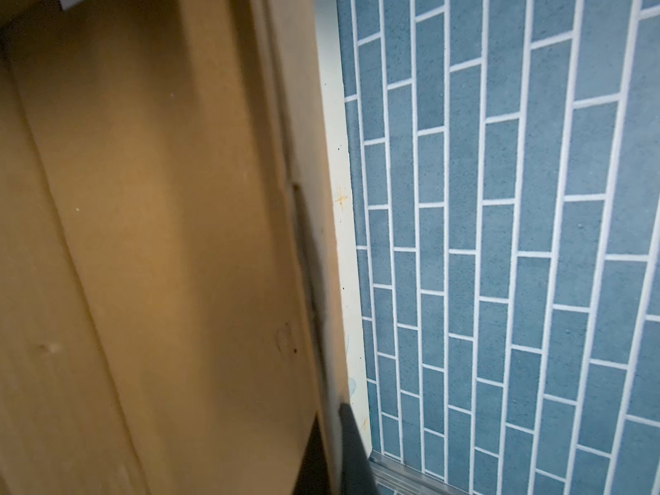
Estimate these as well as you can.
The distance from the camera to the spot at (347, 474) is 6.3 cm.
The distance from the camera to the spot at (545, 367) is 37.2 cm.
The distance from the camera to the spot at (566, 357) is 35.6 cm.
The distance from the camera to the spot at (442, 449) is 48.6 cm.
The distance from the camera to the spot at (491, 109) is 34.2 cm.
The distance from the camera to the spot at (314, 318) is 6.1 cm.
